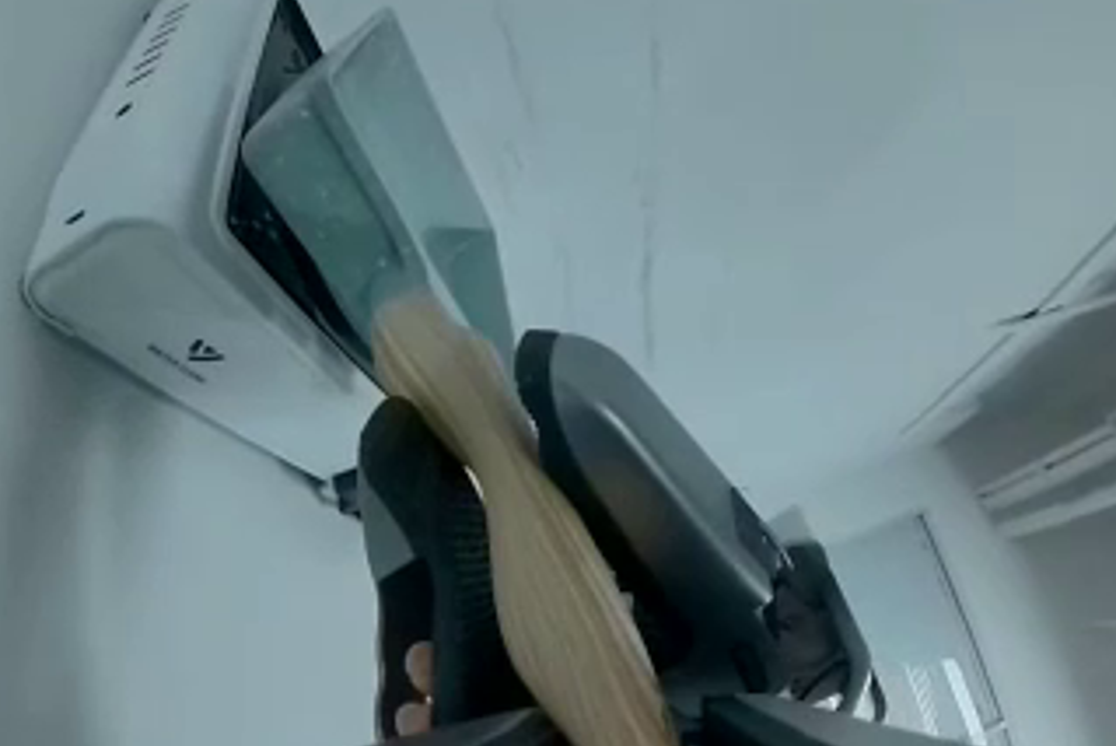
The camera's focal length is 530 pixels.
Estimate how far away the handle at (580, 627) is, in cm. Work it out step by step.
Physical size ~ 2.4 cm
Endpoints: (509, 657), (628, 607)
Size in pixels = sqrt((628 - 509)**2 + (657 - 607)**2) = 129 px
Distance = focal length * physical size / size in pixels = 530 * 2.4 / 129 = 9.9 cm
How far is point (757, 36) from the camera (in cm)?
36.9
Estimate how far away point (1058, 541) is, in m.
2.04
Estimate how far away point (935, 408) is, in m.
1.70
